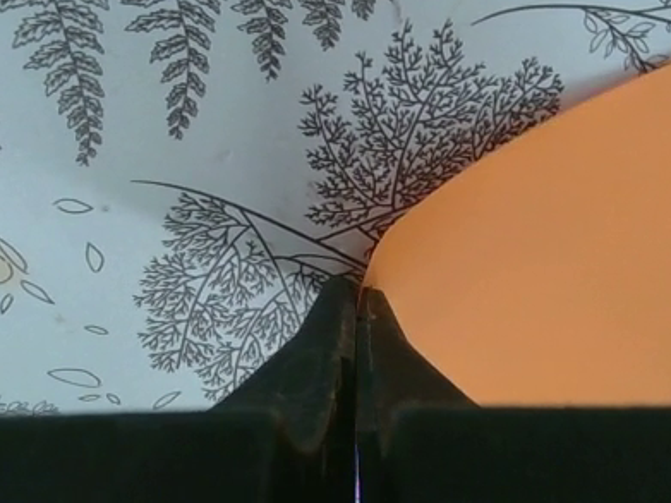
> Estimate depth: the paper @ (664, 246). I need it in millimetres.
I'd estimate 161mm.
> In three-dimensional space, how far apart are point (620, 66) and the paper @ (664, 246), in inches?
Looks like 1.9in.
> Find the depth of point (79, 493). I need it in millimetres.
Around 32mm.
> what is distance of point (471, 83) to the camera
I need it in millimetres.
The camera is 133mm from point (471, 83).
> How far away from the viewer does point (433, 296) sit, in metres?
The depth is 0.158m.
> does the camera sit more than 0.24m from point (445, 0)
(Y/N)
N
